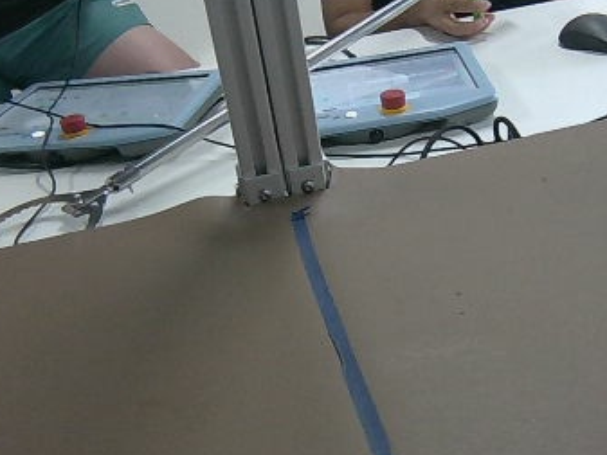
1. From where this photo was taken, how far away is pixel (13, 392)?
Approximately 49.0 centimetres.
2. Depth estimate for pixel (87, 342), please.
Approximately 52.2 centimetres.
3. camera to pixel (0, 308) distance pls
Approximately 57.4 centimetres.
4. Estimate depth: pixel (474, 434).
Approximately 39.8 centimetres.
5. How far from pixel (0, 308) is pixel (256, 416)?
Approximately 22.4 centimetres.
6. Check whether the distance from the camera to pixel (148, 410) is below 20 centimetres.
No.
